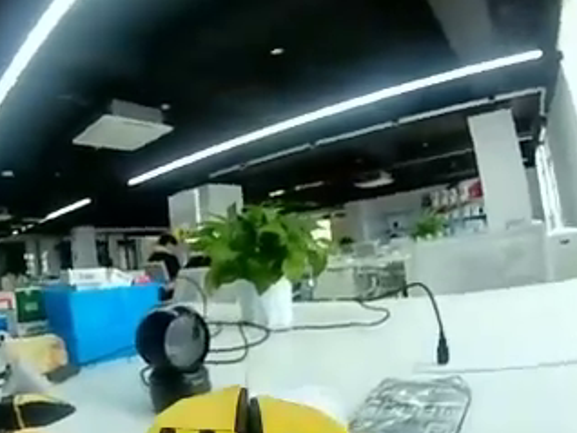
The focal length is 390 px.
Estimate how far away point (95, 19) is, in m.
2.47
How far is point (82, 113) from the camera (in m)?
3.77
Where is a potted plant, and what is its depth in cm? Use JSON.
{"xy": [264, 249], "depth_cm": 91.4}
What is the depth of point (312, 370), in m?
0.55
